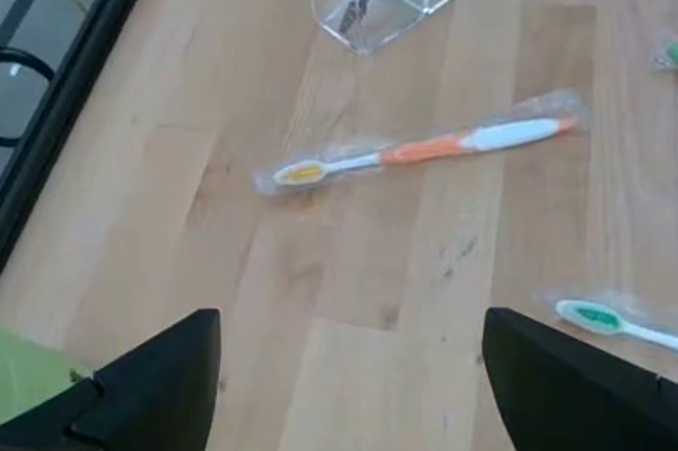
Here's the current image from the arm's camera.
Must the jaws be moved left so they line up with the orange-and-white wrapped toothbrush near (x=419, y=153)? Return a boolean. false
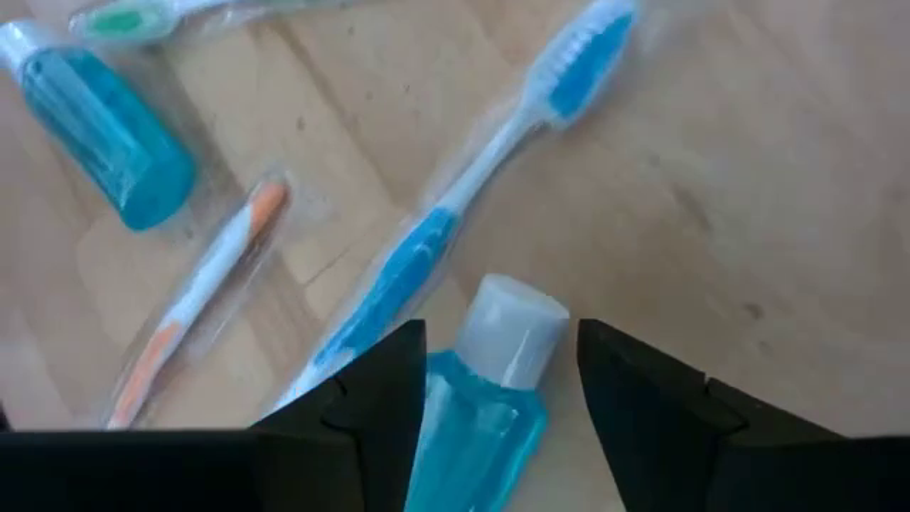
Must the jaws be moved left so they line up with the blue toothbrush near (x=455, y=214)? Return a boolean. true
